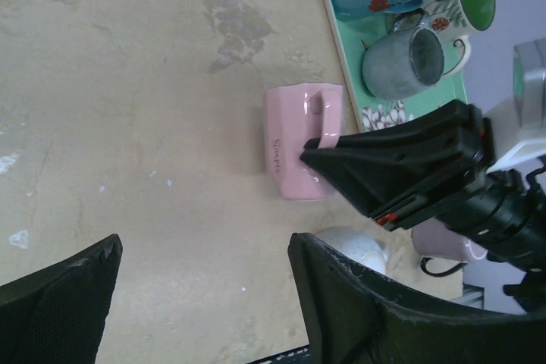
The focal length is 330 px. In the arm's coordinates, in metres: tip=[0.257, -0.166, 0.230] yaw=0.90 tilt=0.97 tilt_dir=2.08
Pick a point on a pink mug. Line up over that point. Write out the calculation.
Pink mug: at (303, 106)
Spot straight below the gripper: (119, 214)
Error right in the picture ~ 0.136 m
Error up in the picture ~ 0.103 m
Picture right, in the arm's axes = (cos(yaw), sin(yaw)) = (cos(0.90), sin(0.90)) = (0.622, 0.783)
Picture up, in the arm's axes = (-sin(yaw), cos(yaw)) = (-0.783, 0.622)
Move = error right * picture right + error up * picture up = 0.136 * (0.622, 0.783) + 0.103 * (-0.783, 0.622) = (0.004, 0.171) m
Target = tip + move = (0.257, -0.166) + (0.004, 0.171) = (0.261, 0.005) m
Distance to move = sqrt(0.004**2 + 0.171**2) = 0.171 m
Lined up already (within 0.02 m)? 0.171 >= 0.02, so no
